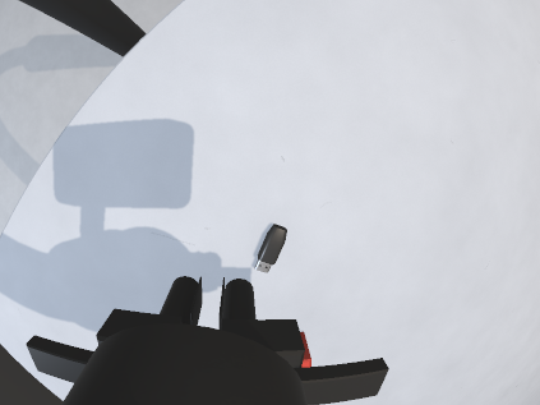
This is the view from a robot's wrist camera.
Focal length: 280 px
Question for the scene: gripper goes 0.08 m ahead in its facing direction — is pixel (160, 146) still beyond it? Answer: no
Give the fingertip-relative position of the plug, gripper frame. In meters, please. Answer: right: 0.028 m, up: 0.006 m, forward: 0.033 m
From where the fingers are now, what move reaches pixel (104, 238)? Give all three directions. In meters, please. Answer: left: 0.071 m, up: 0.006 m, forward: 0.043 m
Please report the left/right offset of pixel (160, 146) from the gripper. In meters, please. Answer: left: 0.031 m
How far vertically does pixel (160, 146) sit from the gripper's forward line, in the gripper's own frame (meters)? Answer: up: 0.060 m
